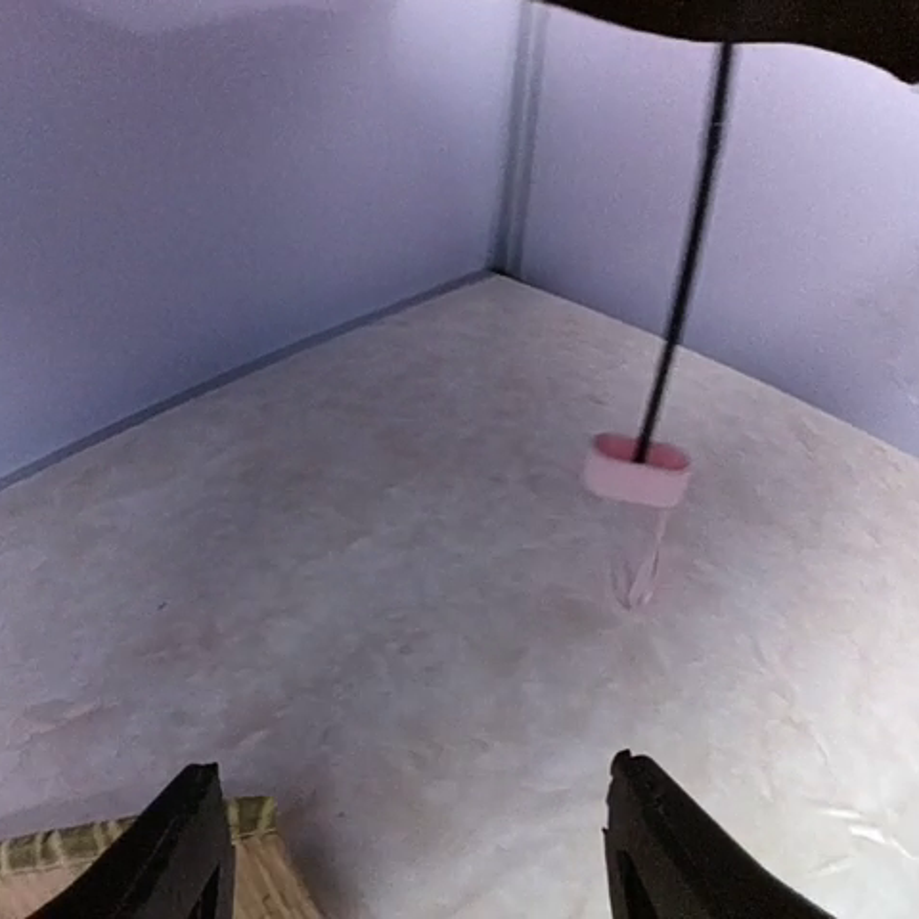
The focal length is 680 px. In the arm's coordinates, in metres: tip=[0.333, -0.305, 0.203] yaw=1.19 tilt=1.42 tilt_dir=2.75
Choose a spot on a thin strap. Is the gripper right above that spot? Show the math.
Thin strap: pixel (644, 573)
Spot straight below the gripper: below the image
Offset right in the image: about 0.158 m
Offset up in the image: about 0.243 m
Image right, in the arm's axes = (cos(yaw), sin(yaw)) = (cos(1.19), sin(1.19)) = (0.372, 0.928)
Image up, in the arm's axes = (-sin(yaw), cos(yaw)) = (-0.928, 0.372)
Move = offset right * image right + offset up * image up = 0.158 * (0.372, 0.928) + 0.243 * (-0.928, 0.372) = (-0.167, 0.237) m
Target = tip + move = (0.333, -0.305) + (-0.167, 0.237) = (0.166, -0.068) m
Length of the move = sqrt((-0.167)^2 + 0.237^2) = 0.290 m
Lined up (within 0.02 m)? 0.290 >= 0.02, so no
